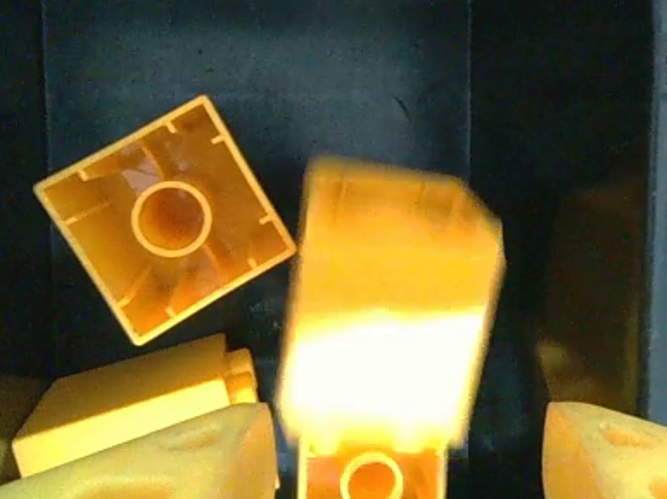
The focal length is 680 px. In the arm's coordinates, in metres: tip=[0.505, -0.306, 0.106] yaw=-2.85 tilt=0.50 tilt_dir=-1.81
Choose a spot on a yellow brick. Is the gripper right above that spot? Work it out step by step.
Yellow brick: pixel (382, 304)
Going straight down, the gripper lands at: (365, 378)
Error right in the picture ≈ 0.002 m
Error up in the picture ≈ 0.014 m
Picture right, in the arm's axes = (cos(yaw), sin(yaw)) = (cos(-2.85), sin(-2.85)) = (-0.958, -0.287)
Picture up, in the arm's axes = (-sin(yaw), cos(yaw)) = (0.287, -0.958)
Move = error right × picture right + error up × picture up = 0.002 × (-0.958, -0.287) + 0.014 × (0.287, -0.958) = (0.002, -0.014) m
New position = tip + move = (0.505, -0.306) + (0.002, -0.014) = (0.507, -0.320) m
Distance to move = √(0.002² + (-0.014)²) = 0.014 m
Lined up (within 0.02 m)? 0.014 < 0.02, so yes
